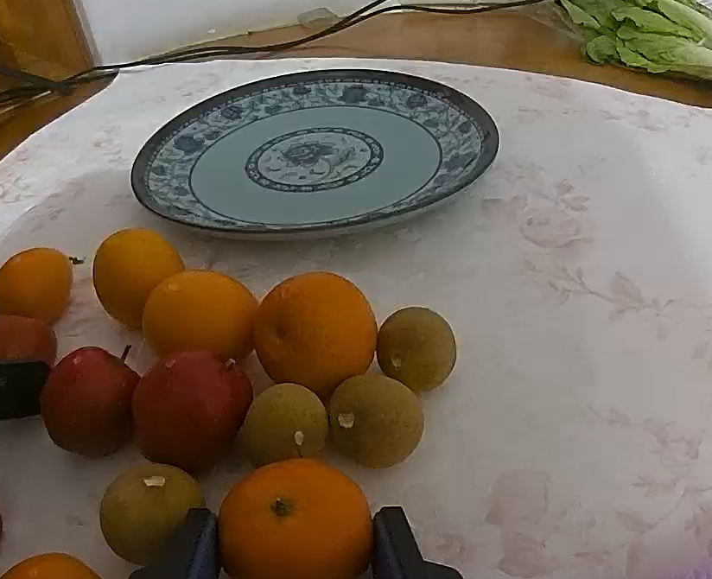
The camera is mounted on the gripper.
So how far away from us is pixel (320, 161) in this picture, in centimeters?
roughly 25.7 centimeters
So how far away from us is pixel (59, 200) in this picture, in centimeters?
roughly 27.1 centimeters
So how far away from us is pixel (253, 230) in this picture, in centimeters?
roughly 19.3 centimeters
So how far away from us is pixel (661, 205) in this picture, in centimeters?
roughly 22.7 centimeters
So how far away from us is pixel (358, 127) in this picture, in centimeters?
roughly 28.3 centimeters
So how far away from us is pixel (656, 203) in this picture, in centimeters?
roughly 22.8 centimeters
